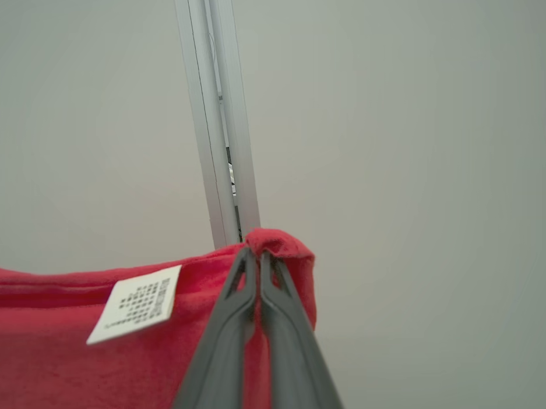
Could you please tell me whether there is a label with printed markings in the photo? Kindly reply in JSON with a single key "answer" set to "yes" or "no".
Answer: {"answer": "yes"}
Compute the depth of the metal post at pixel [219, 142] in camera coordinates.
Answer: Around 37.1 centimeters.
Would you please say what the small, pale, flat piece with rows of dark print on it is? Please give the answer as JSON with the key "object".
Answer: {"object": "label or tag"}
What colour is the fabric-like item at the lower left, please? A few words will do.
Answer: Bright pinkish red
